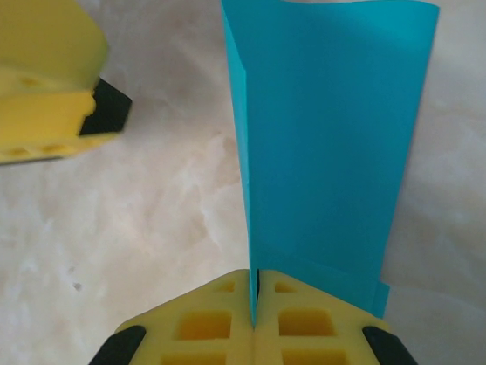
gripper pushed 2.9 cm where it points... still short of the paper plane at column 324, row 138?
yes
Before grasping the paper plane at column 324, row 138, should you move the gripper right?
yes
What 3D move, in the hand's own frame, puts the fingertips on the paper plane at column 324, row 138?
right by 2.5 cm, up by 2.5 cm, forward by 4.7 cm
